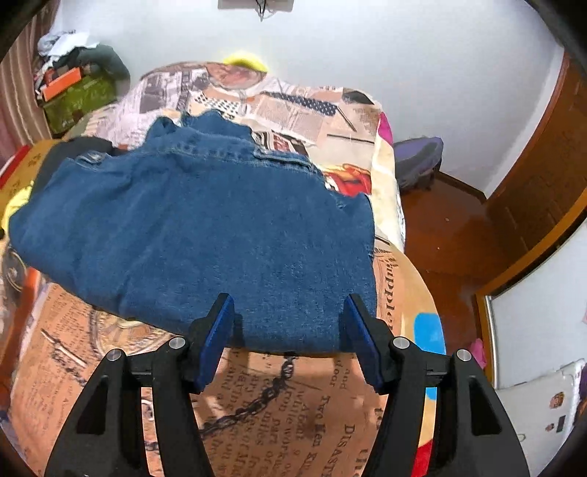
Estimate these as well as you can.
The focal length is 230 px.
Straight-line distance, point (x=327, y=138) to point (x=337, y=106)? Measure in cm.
11 centimetres

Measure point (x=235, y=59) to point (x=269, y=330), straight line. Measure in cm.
135 centimetres

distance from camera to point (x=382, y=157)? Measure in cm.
50 centimetres

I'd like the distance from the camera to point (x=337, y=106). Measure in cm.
49 centimetres

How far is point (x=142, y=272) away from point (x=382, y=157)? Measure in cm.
55 centimetres

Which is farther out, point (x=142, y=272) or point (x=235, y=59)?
point (x=235, y=59)

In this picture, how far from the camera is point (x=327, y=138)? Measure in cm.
48 centimetres

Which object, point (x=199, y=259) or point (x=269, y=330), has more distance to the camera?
point (x=199, y=259)

